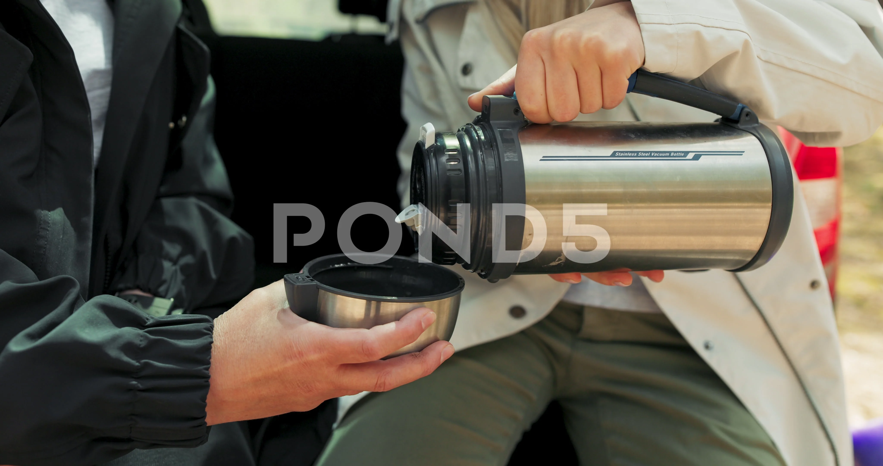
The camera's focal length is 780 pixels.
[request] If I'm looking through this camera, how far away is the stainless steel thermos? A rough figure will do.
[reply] The distance from the camera to the stainless steel thermos is 22 inches.
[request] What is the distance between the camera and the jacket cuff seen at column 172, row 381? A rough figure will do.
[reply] From where the picture was taken, the jacket cuff seen at column 172, row 381 is about 20 inches away.
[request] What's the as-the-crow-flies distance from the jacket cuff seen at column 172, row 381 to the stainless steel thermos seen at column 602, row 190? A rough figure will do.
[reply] The distance of the jacket cuff seen at column 172, row 381 from the stainless steel thermos seen at column 602, row 190 is about 13 inches.
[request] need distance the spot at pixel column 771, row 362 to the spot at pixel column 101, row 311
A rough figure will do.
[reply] The 3D distance between the spot at pixel column 771, row 362 and the spot at pixel column 101, row 311 comes to 23 inches.
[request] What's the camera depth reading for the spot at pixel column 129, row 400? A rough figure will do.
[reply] The depth at the spot at pixel column 129, row 400 is 20 inches.
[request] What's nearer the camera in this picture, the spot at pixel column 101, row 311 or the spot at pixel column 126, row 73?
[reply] In this photo, of the spot at pixel column 101, row 311 and the spot at pixel column 126, row 73, the one closer to the camera is the spot at pixel column 101, row 311.
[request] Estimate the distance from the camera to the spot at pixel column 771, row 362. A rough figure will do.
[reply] In this image, the depth of the spot at pixel column 771, row 362 is roughly 29 inches.
